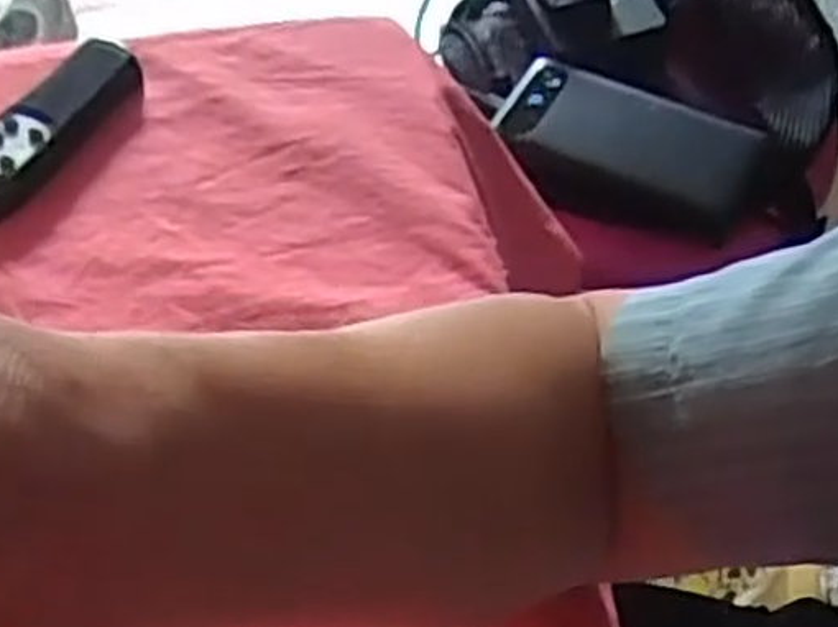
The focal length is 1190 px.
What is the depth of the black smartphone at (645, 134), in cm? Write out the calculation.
Opposite edges: (497, 110), (751, 195)
True span across the line of sight ≈ 15.4 cm
Span in pixels = √((751 − 497)² + (195 − 110)²) = 268 px
Distance = focal length × true span ÷ span in pixels = 1190 × 15.4 ÷ 268 = 68.4 cm
